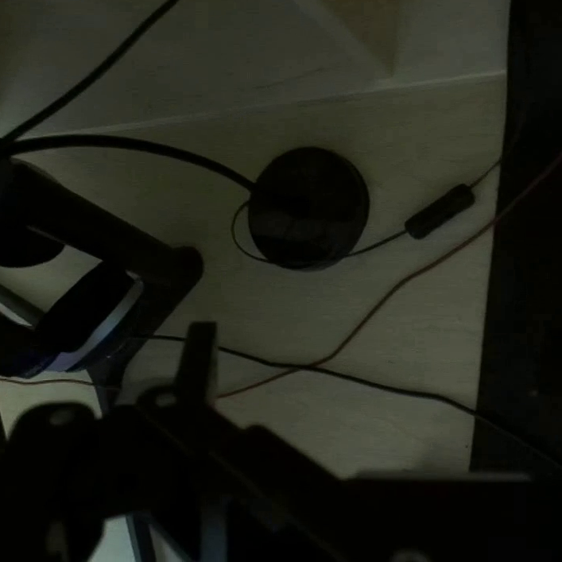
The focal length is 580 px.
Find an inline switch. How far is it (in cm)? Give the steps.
Pixel: (438, 211)
Opposite edges: (408, 233), (472, 189)
Apparent size = √((472 − 408)² + (233 − 189)²) = 78 px
Actual size ≈ 6.2 cm
Depth = focal length × actual size ÷ apparent size = 580 × 6.2 ÷ 78 = 46.1 cm
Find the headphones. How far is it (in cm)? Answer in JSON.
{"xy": [92, 308], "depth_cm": 47.0}
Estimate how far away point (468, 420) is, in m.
0.477
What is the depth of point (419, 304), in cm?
50.2
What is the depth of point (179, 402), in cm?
11.5
